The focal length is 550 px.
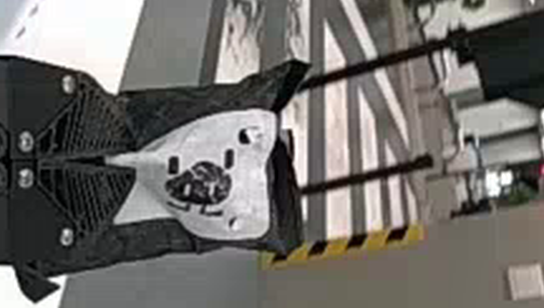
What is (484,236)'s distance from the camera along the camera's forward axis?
2.230 m

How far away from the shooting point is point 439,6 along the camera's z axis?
32.738 ft

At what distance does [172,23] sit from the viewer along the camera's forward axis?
95.14 inches

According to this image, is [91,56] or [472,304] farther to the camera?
[472,304]

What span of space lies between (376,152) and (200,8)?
3326 millimetres

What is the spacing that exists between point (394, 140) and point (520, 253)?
4.739m

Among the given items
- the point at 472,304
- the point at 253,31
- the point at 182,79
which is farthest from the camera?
the point at 253,31

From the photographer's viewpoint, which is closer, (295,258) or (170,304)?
(170,304)

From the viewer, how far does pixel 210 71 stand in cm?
264.4

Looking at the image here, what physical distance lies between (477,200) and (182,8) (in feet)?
24.514

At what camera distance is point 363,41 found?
630.9cm

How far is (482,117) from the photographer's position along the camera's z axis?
1010.3cm

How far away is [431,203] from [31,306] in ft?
25.332

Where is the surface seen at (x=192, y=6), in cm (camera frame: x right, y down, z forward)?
(-37.5, -70.4, 263.9)

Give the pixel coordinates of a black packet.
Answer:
(197, 172)

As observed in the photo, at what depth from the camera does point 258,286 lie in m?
2.590

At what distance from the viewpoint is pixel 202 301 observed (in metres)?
2.146

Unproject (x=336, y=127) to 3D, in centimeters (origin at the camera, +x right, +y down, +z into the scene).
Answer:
(53.3, -21.8, 449.5)
